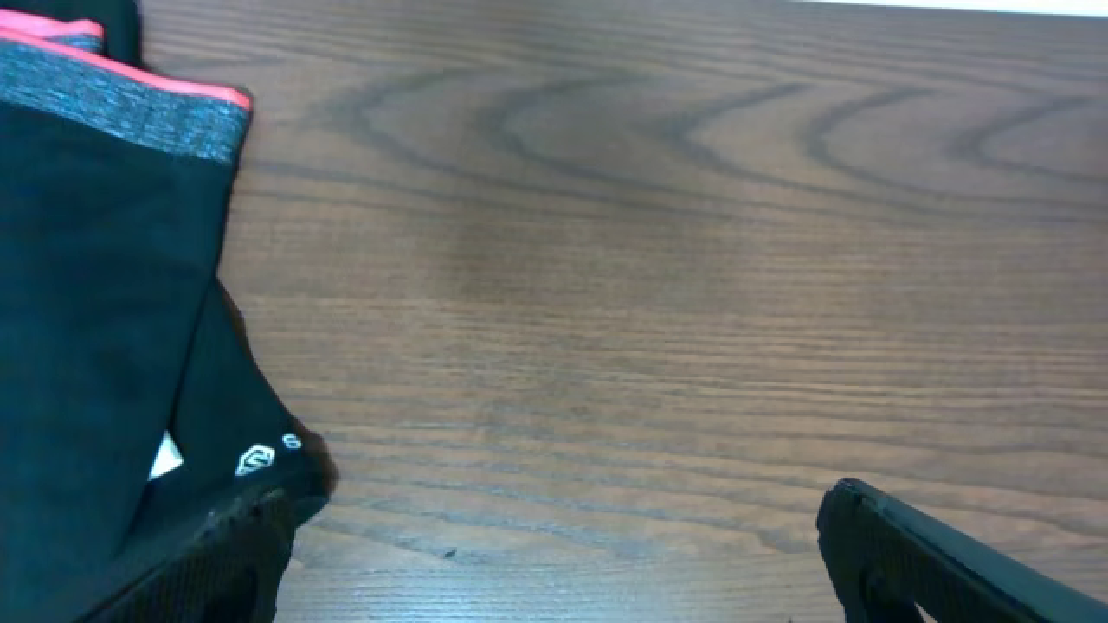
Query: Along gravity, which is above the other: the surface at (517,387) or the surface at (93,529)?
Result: surface at (93,529)
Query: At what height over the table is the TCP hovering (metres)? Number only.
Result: 0.216
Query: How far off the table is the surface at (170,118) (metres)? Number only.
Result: 0.016
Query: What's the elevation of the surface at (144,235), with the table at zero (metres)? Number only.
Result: 0.018
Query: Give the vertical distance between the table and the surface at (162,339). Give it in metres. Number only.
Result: 0.018
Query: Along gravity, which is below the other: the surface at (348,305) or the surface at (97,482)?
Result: surface at (348,305)
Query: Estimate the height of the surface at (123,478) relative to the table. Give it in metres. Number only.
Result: 0.027
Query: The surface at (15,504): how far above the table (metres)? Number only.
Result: 0.034
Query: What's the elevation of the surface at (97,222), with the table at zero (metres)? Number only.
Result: 0.022
